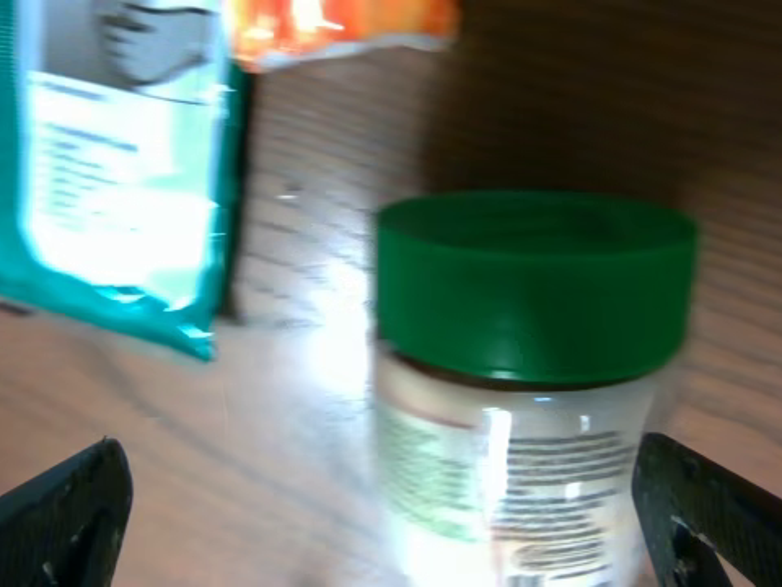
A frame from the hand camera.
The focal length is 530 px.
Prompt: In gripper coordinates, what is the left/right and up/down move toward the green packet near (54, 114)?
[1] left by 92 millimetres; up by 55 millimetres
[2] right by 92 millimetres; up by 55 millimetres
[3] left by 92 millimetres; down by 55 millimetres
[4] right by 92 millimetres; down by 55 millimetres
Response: [1]

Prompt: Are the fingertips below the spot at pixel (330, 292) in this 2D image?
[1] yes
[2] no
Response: [1]

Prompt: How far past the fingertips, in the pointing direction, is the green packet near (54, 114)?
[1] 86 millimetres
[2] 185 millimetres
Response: [1]

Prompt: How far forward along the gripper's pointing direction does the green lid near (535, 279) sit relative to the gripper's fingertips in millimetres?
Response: 14 millimetres

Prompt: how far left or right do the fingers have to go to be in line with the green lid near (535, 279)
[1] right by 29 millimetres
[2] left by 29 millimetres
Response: [1]

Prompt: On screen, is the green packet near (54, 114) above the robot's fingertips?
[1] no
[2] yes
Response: [2]

